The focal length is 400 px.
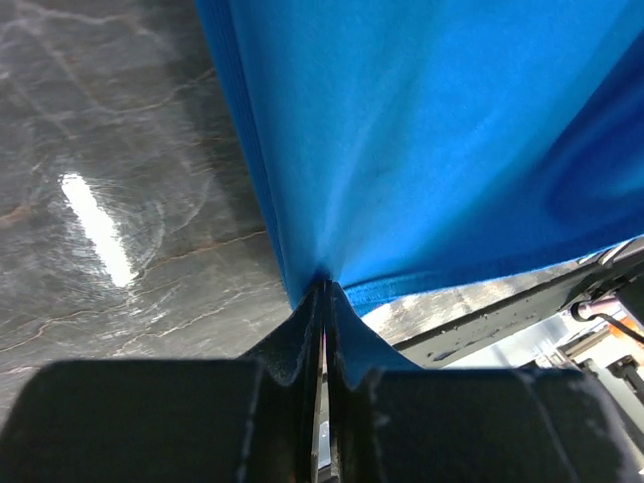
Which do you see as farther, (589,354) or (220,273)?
(589,354)

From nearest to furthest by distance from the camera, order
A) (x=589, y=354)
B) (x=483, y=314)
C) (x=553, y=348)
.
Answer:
(x=483, y=314) → (x=553, y=348) → (x=589, y=354)

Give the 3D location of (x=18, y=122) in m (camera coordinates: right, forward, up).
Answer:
(-0.050, 0.062, 0.019)

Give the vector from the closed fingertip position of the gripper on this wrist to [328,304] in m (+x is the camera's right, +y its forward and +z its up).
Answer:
(0.002, -0.028, 0.000)

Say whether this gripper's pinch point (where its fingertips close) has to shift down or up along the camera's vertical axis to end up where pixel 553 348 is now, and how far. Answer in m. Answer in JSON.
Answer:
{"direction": "down", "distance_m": 0.232}

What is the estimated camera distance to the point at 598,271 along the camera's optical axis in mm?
385

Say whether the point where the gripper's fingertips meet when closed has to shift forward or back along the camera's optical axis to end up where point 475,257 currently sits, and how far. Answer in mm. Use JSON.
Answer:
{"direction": "forward", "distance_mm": 38}

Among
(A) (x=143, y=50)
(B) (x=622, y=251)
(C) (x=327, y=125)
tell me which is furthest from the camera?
(B) (x=622, y=251)

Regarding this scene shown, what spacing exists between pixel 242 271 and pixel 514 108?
94 millimetres

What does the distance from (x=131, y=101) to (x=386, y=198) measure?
0.252 ft

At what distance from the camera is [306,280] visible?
134 millimetres

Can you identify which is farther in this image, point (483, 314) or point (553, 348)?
point (553, 348)

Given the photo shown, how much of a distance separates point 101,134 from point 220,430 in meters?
0.061

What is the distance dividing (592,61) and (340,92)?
0.079m

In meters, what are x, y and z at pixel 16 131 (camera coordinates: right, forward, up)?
(-0.051, 0.063, 0.018)

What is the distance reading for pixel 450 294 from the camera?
23.7 cm

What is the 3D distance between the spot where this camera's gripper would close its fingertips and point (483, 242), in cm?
8.1

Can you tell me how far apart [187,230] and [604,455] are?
3.57 inches

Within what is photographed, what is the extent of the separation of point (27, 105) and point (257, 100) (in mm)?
38

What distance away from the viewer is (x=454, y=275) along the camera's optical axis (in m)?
0.190

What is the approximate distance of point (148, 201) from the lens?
86 millimetres

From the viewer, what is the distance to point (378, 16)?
0.073 metres

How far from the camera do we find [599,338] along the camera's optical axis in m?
1.293

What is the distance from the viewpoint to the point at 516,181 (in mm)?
148

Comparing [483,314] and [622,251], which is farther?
[622,251]

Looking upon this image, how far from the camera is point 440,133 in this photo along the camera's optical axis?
0.108 m

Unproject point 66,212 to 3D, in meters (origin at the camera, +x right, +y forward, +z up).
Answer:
(-0.053, 0.079, 0.006)
